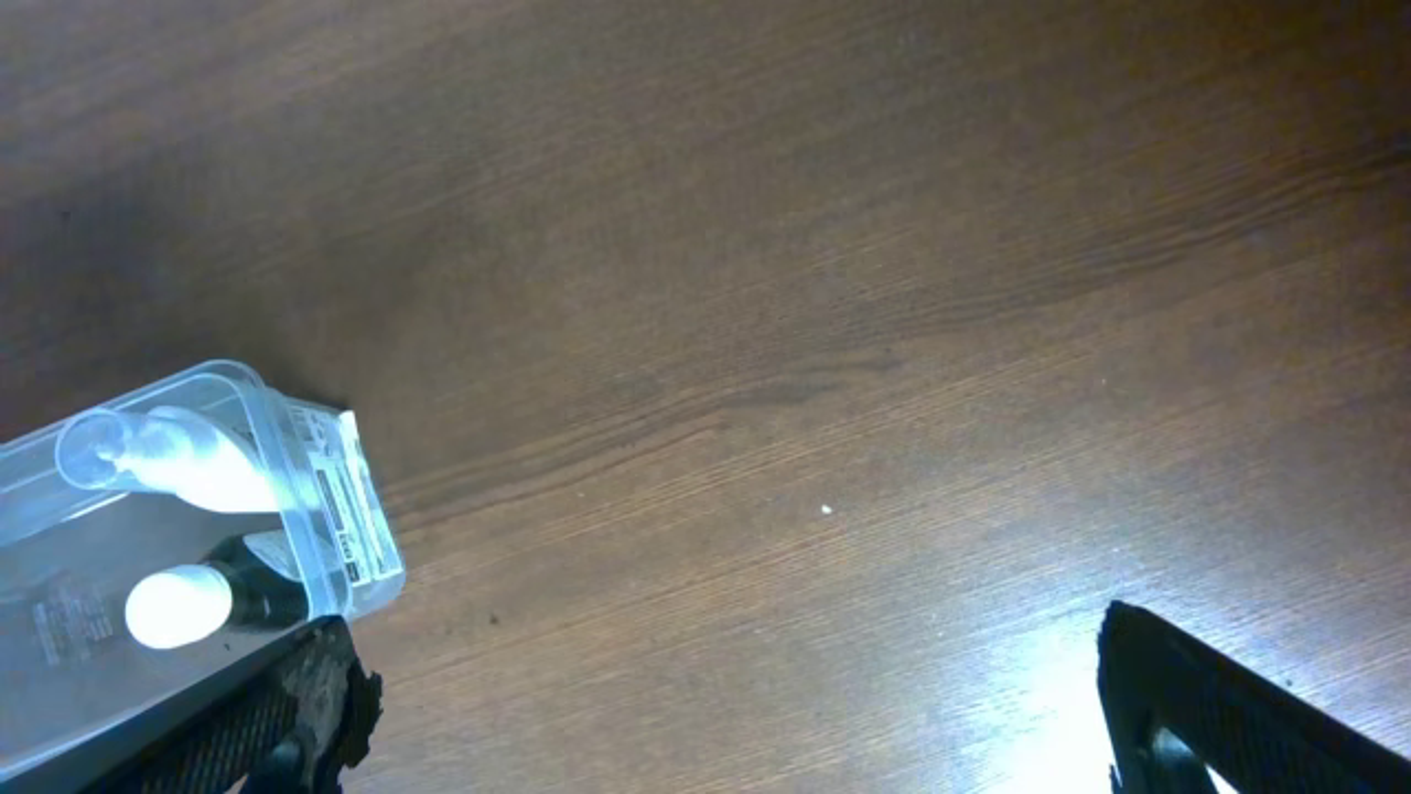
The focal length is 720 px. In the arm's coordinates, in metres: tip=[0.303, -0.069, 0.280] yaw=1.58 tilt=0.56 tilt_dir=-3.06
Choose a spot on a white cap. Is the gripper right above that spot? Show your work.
White cap: pixel (179, 598)
Where the gripper would land: (726, 527)
Error right in the picture ≈ -0.218 m
Error up in the picture ≈ -0.024 m
Picture right, in the arm's axes = (cos(yaw), sin(yaw)) = (cos(1.58), sin(1.58)) = (-0.009, 1.000)
Picture up, in the arm's axes = (-sin(yaw), cos(yaw)) = (-1.000, -0.009)
Move = error right × picture right + error up × picture up = -0.218 × (-0.009, 1.000) + (-0.024) × (-1.000, -0.009) = (0.026, -0.218) m
Target = tip + move = (0.303, -0.069) + (0.026, -0.218) = (0.329, -0.287) m
Distance to move = √(0.026² + (-0.218)²) = 0.220 m
Lined up (within 0.02 m)? 0.220 ≥ 0.02, so no
